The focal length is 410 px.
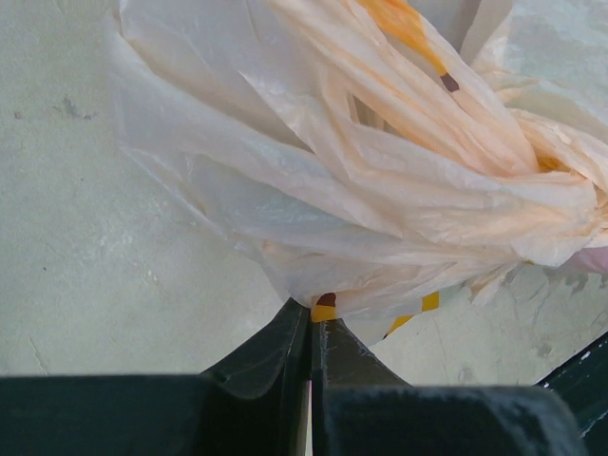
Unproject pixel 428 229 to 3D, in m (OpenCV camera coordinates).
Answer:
(0.041, 0.000, 0.130)

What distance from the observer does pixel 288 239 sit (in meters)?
0.137

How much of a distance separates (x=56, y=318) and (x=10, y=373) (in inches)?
1.84

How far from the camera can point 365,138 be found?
12.6cm

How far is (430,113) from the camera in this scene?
0.126 meters

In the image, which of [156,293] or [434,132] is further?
[156,293]

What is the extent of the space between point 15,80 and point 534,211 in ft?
0.910

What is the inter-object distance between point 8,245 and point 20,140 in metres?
0.065

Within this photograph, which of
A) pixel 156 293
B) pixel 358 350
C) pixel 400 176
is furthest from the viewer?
pixel 156 293

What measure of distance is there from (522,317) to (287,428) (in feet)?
1.039

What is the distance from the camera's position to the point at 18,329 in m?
0.271

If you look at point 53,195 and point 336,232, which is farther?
point 53,195

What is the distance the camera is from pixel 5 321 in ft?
0.883

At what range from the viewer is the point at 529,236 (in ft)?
0.429

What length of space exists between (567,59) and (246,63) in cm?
11.5

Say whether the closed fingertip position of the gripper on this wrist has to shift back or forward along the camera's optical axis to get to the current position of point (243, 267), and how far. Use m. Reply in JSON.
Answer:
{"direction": "forward", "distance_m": 0.133}

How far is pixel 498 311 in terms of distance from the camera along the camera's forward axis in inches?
12.41

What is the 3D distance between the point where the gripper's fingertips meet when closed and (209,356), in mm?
172

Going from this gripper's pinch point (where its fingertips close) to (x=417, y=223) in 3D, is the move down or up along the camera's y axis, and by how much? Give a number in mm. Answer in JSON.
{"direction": "up", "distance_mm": 27}

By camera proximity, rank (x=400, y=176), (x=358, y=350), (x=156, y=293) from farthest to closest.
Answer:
(x=156, y=293) → (x=400, y=176) → (x=358, y=350)

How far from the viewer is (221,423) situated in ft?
0.128

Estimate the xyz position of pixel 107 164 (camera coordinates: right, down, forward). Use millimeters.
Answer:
(-120, -39, 259)

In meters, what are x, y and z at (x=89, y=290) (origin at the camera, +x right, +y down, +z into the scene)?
(-0.137, 0.040, 0.272)

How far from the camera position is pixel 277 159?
131 millimetres

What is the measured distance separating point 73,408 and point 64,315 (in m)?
0.279

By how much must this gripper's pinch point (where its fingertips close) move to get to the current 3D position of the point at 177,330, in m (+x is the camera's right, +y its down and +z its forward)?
(-0.090, 0.044, 0.136)
